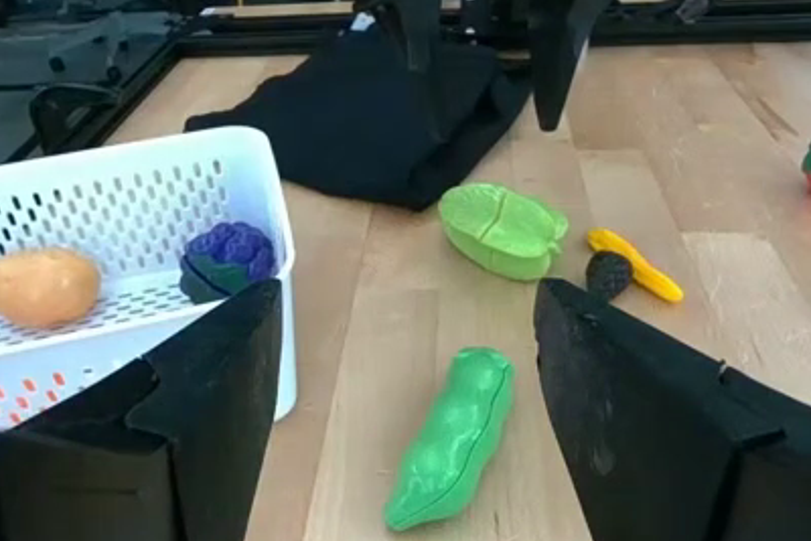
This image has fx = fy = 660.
Laterally, the tan potato lies away from the gripper tips by 6.8 inches left.
The gripper-frame move from the fingertips to the green pea pod at (451, 450) is 1.1 inches right, 4.8 inches down and 4.1 inches forward.
To reach the black cloth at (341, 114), the hand has to go left.
Along where the gripper points, the separation between its tips and the tan potato is 8.2 inches.
